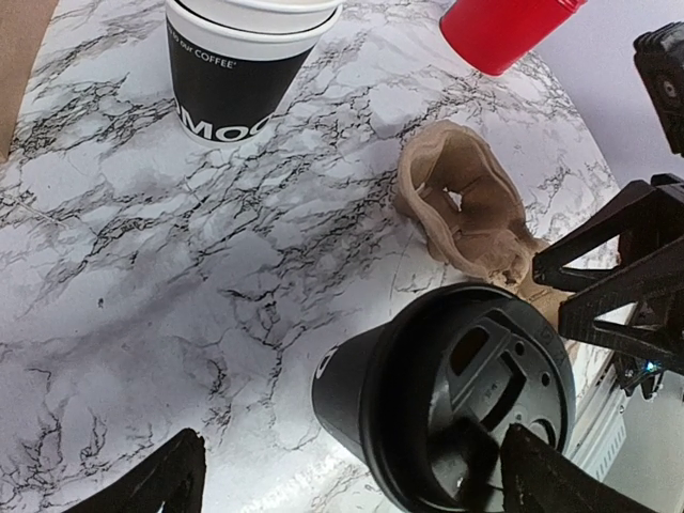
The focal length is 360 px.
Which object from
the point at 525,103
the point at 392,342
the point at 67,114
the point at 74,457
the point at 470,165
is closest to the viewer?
the point at 392,342

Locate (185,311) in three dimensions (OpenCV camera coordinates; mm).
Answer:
(-90, 26, 185)

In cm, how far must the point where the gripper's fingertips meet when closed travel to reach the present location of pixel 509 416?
5.0

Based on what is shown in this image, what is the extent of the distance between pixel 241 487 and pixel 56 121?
0.258m

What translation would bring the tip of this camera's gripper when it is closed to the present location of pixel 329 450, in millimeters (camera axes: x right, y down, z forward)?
(-12, 58, 103)

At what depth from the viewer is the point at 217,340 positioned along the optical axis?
188 mm

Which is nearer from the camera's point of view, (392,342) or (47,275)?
(392,342)

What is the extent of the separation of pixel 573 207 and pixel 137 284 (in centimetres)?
44.2

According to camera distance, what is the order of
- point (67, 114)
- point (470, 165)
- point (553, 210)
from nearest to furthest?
1. point (67, 114)
2. point (470, 165)
3. point (553, 210)

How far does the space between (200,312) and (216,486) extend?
3.92 inches

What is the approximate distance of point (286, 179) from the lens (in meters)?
0.230

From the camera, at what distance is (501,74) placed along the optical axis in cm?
39.0

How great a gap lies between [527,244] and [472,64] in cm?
24.4

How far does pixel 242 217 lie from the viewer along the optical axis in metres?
0.212

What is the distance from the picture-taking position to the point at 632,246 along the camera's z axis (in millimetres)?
144

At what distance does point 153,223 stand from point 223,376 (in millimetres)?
96

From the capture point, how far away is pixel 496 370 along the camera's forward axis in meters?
0.103

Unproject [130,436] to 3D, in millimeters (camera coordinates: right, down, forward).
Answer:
(-117, 93, 154)

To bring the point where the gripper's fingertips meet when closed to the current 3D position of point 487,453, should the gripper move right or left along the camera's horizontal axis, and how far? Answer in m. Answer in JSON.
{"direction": "right", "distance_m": 0.040}

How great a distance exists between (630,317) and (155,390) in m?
0.538

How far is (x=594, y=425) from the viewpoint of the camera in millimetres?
307

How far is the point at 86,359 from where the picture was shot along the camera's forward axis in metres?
0.155

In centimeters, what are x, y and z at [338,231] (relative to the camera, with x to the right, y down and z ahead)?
(-0.7, -2.1, 23.6)

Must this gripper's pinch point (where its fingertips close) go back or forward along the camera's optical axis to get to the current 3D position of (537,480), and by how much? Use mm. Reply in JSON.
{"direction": "back", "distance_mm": 23}

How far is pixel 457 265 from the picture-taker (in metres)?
0.215

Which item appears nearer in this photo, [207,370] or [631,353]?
[631,353]

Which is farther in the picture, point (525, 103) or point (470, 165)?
point (525, 103)
